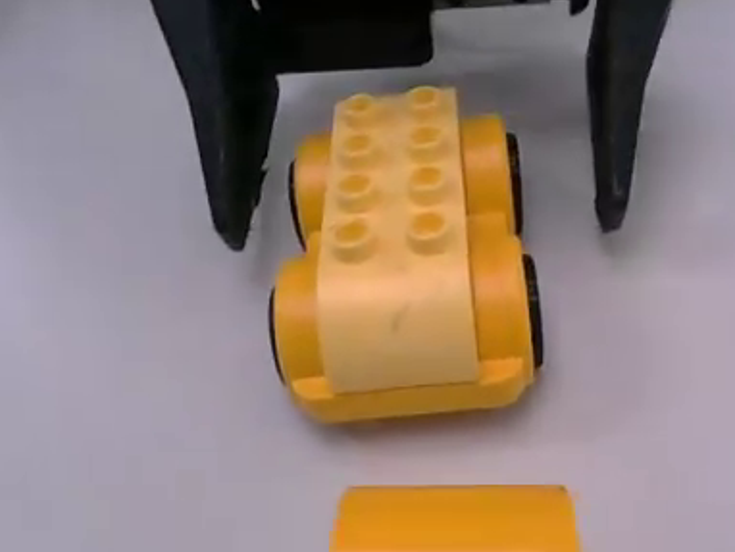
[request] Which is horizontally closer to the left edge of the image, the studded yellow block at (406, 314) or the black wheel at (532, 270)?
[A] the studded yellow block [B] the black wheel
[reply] [A]
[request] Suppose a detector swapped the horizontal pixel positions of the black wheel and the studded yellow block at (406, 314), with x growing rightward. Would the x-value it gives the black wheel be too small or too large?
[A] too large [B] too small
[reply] [B]
